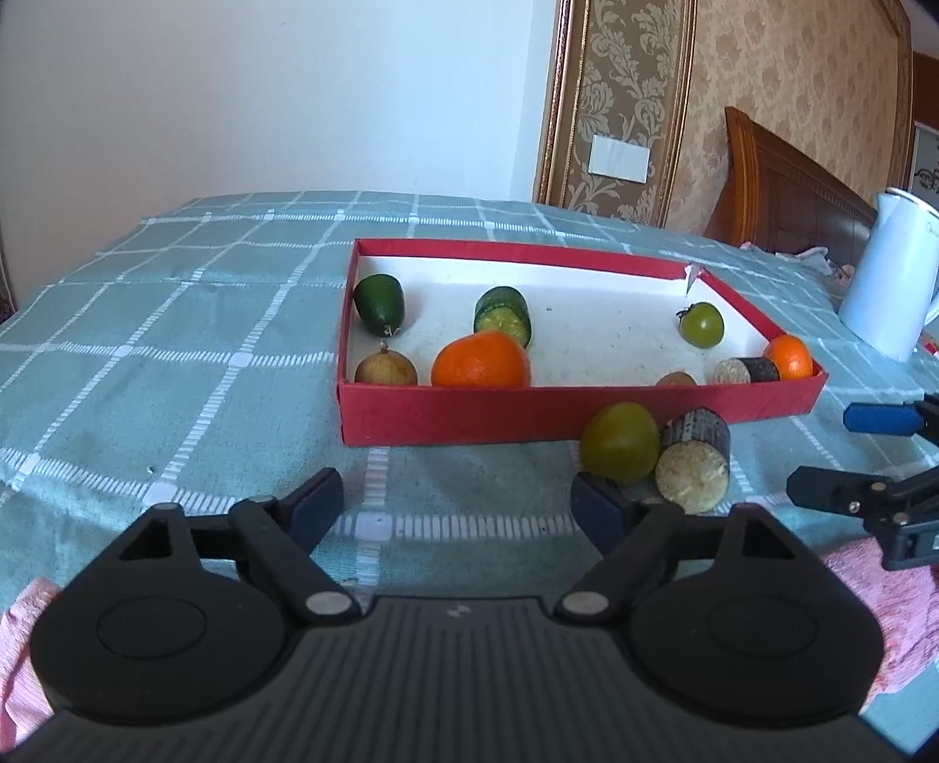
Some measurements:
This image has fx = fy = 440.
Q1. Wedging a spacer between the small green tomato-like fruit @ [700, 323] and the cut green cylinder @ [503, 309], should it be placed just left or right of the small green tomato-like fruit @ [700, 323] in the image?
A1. Left.

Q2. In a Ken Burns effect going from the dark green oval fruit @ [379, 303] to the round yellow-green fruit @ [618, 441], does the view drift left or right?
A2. Right.

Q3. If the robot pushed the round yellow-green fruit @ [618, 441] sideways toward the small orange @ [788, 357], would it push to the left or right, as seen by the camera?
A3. Right.

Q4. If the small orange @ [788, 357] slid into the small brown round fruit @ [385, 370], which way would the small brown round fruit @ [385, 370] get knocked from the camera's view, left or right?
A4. Left.

